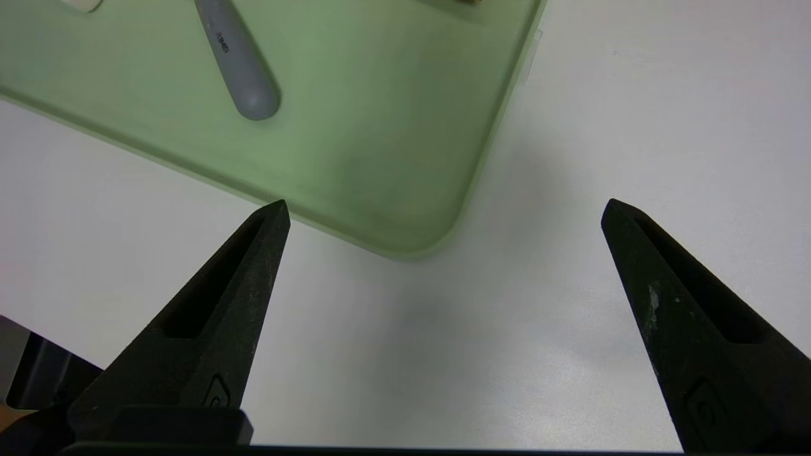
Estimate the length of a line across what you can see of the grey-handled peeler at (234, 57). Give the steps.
Actual size ≈ 2.1 cm
Edges: (218, 65), (253, 48)
Size in pixels = √((253 − 218)² + (65 − 48)²) = 39 px
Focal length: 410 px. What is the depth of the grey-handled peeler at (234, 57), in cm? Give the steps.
Depth = focal length × actual size ÷ size in pixels = 410 × 2.1 ÷ 39 = 22.1 cm
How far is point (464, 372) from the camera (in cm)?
22.1
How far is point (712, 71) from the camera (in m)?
0.202
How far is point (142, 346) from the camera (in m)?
0.070
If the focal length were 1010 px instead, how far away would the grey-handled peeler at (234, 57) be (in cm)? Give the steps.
Depth = focal length × actual size ÷ size in pixels = 1010 × 2.1 ÷ 39 = 54.4 cm
